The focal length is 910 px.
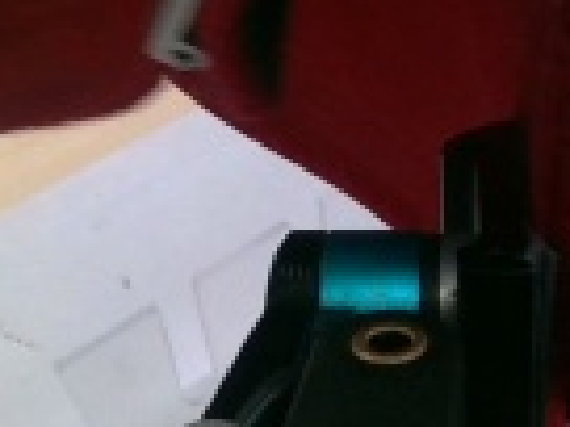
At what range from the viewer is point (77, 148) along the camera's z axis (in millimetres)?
399

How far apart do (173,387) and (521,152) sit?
6.55 inches

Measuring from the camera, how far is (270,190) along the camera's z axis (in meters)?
0.34

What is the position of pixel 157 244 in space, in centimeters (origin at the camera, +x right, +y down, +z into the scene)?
(-4.3, 1.0, 33.2)

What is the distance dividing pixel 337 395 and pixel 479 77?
0.05 m

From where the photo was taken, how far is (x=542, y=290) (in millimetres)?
81

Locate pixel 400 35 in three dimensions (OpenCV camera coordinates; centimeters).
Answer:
(1.6, -2.4, 12.2)

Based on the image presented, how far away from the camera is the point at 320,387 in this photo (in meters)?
0.07

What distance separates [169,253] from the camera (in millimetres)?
329

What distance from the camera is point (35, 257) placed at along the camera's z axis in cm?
33.7

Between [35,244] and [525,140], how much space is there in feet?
0.91

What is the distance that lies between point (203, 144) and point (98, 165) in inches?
1.58

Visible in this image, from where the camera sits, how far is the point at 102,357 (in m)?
0.22

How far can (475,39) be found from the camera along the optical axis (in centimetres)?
10.1

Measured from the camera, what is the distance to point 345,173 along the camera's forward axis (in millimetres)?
172

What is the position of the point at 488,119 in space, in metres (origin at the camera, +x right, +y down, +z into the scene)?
(0.026, -0.012, 0.111)
